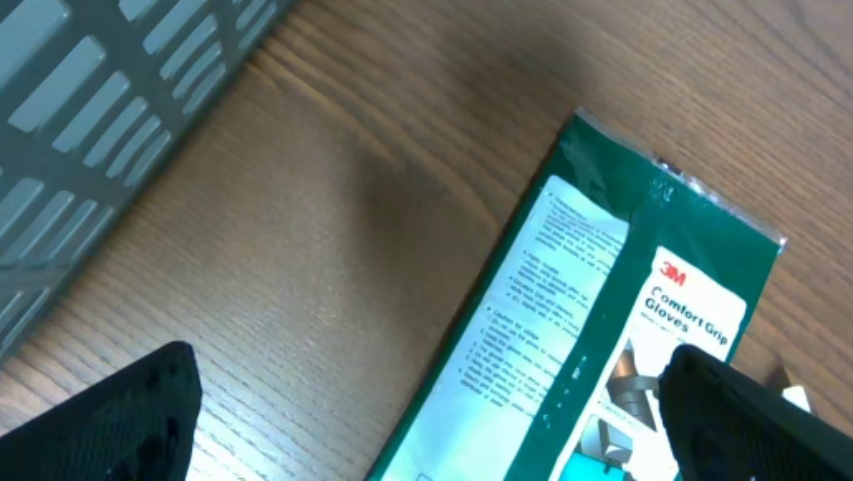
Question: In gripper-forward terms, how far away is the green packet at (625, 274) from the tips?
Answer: The remaining forward travel before the fingers are even with the green packet at (625, 274) is 6.3 in.

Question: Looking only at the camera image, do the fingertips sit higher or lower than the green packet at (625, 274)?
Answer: The fingertips are lower in the camera image.

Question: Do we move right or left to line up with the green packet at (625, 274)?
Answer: The side of the gripper that the green packet at (625, 274) is on is the right.

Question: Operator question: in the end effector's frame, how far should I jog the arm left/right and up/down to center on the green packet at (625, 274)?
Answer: In the gripper's frame, pointing the fingers straight at the green packet at (625, 274) calls for a shift of 4.1 in to the right and 3.7 in down.

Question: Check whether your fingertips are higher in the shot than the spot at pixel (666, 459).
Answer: Yes.

